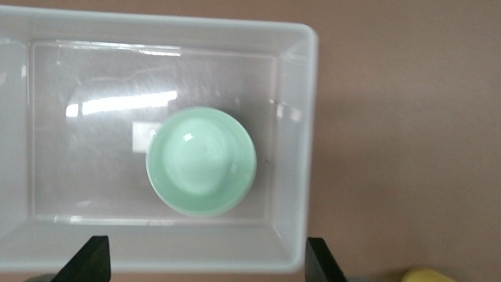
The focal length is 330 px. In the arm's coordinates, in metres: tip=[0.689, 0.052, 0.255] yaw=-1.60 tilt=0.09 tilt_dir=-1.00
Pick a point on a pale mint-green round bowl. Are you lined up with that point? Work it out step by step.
Pale mint-green round bowl: at (202, 156)
Spot straight below the gripper: (205, 174)
Offset right in the picture ≈ -0.004 m
Offset up in the picture ≈ 0.023 m
Picture right, in the arm's axes = (cos(yaw), sin(yaw)) = (cos(-1.60), sin(-1.60)) = (-0.029, -1.000)
Picture up, in the arm's axes = (-sin(yaw), cos(yaw)) = (1.000, -0.029)
Move = offset right * picture right + offset up * picture up = -0.004 * (-0.029, -1.000) + 0.023 * (1.000, -0.029) = (0.023, 0.003) m
Target = tip + move = (0.689, 0.052) + (0.023, 0.003) = (0.712, 0.055) m
Distance to move = sqrt(0.023^2 + 0.003^2) = 0.023 m
Lined up (within 0.02 m)? 0.023 >= 0.02, so no
